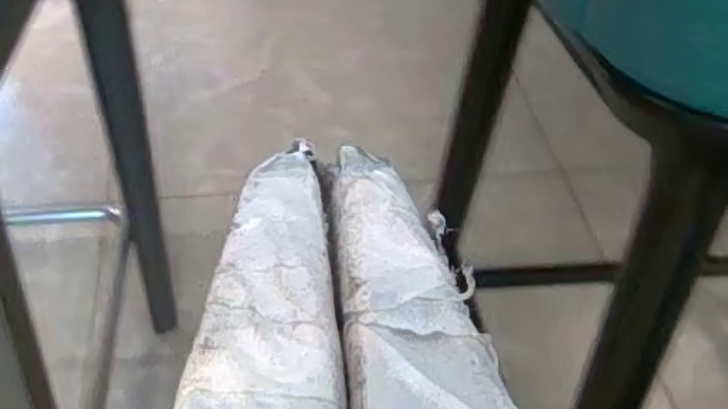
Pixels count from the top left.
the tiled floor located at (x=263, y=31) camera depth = 152.6cm
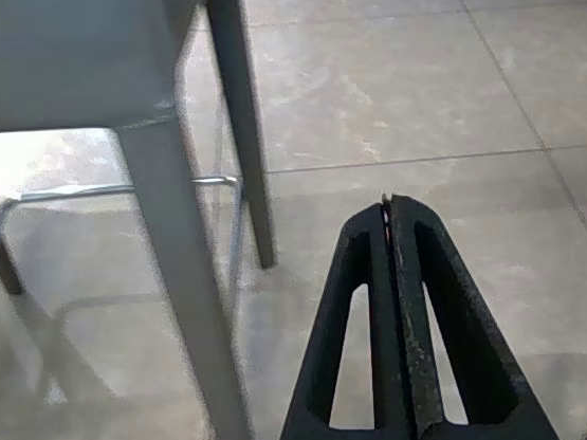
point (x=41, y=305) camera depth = 103.0cm
